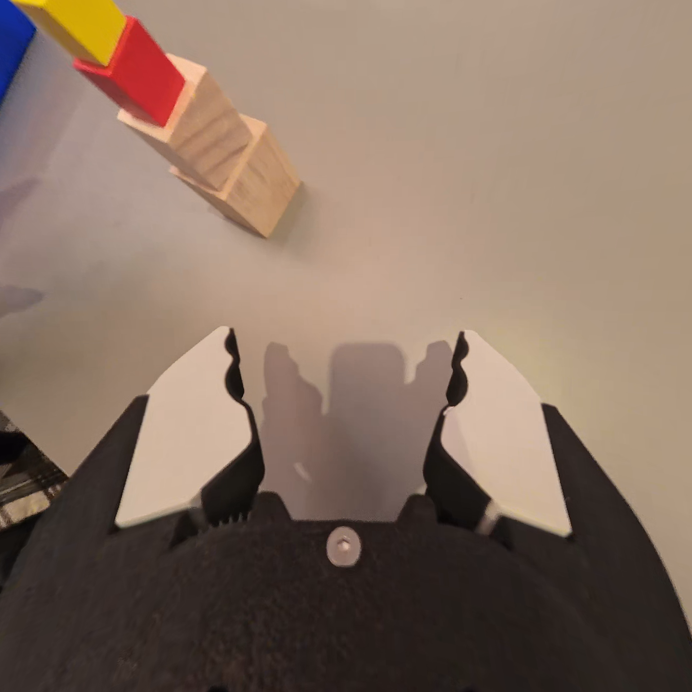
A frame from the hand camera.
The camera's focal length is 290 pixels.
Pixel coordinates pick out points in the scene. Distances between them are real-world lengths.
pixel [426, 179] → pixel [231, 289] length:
16 cm
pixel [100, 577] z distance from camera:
5 cm
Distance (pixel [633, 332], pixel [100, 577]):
23 cm
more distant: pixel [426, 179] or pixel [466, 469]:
pixel [426, 179]
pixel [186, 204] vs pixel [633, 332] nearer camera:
pixel [633, 332]
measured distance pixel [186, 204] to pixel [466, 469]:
28 cm
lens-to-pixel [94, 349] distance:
25 cm
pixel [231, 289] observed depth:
22 cm
